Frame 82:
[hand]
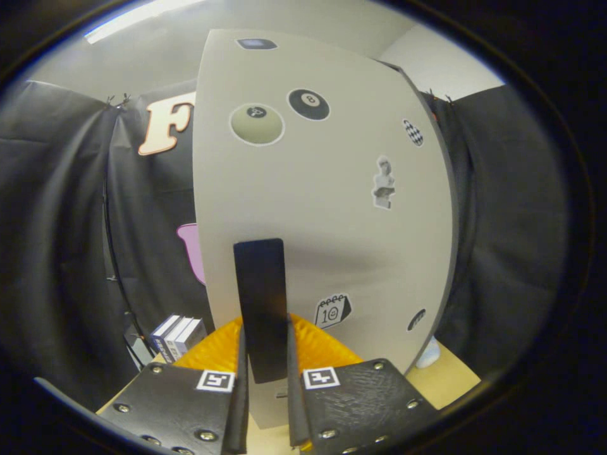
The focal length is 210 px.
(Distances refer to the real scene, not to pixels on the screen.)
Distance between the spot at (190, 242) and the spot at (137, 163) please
About 437 millimeters
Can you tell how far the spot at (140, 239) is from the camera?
About 597 millimeters
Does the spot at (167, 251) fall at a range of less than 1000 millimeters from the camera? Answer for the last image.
Yes
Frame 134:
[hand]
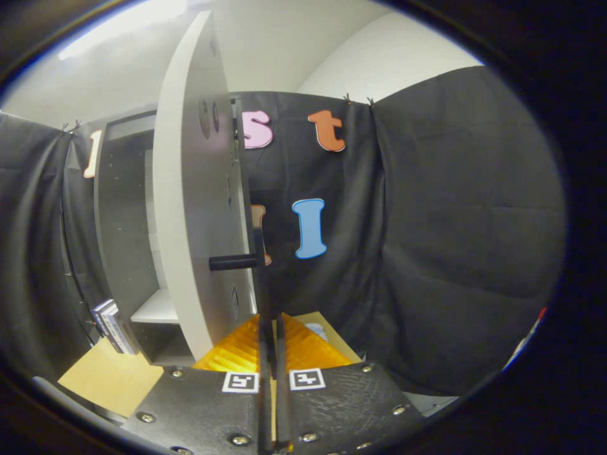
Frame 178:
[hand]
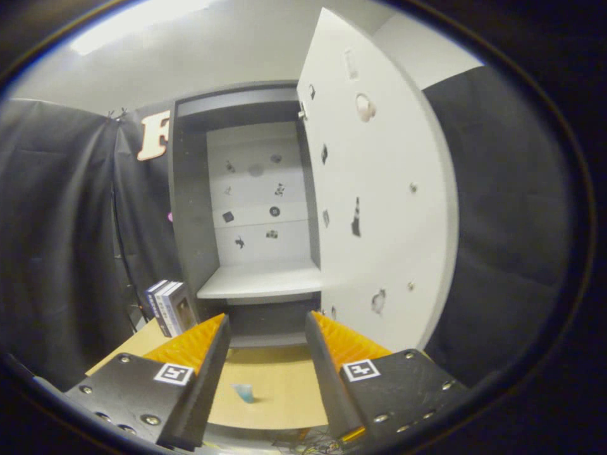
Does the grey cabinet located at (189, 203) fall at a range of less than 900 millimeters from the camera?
Yes
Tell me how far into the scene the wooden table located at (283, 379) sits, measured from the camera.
About 439 millimeters
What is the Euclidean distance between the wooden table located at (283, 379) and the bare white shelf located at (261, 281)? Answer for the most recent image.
About 354 millimeters
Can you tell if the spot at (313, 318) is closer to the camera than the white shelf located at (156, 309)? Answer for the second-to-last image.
No
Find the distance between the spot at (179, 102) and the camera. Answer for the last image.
About 391 millimeters
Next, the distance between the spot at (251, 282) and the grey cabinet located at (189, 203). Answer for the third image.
About 301 millimeters
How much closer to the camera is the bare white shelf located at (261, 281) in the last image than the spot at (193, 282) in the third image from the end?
107 millimeters
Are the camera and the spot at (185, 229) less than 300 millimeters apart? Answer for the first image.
No
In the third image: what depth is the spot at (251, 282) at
About 538 millimeters
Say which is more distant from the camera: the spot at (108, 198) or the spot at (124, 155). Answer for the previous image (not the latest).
The spot at (124, 155)
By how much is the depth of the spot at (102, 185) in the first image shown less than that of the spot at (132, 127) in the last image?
185 millimeters
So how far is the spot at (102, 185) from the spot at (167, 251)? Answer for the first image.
About 459 millimeters
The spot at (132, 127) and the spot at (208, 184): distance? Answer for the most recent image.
About 730 millimeters
